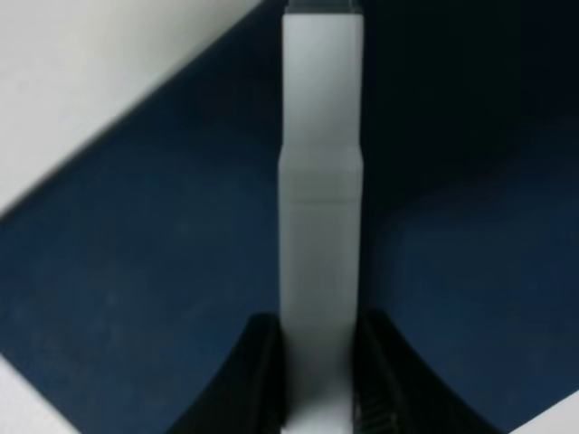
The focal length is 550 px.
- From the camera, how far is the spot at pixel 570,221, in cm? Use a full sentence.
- Looking through the camera, the spot at pixel 570,221 is about 16.6 cm away.
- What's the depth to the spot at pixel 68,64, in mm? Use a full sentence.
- The spot at pixel 68,64 appears at a camera distance of 156 mm.
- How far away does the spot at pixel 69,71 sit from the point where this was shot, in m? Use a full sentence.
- The z-distance from the camera to the spot at pixel 69,71 is 0.156 m.
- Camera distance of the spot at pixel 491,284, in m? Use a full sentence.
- From the viewpoint of this photo, the spot at pixel 491,284 is 0.172 m away.
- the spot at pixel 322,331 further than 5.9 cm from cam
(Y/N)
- Y
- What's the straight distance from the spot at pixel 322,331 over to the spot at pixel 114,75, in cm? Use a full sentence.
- Taking depth into account, the spot at pixel 322,331 and the spot at pixel 114,75 are 9.7 cm apart.
